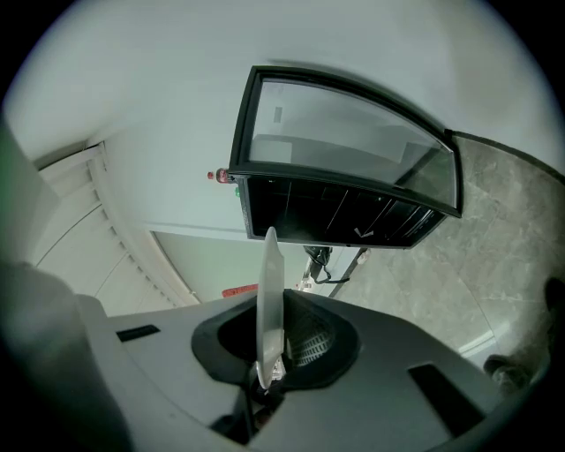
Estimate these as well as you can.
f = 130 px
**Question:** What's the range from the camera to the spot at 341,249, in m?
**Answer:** About 1.41 metres

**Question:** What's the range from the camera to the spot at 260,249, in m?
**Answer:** About 1.56 metres

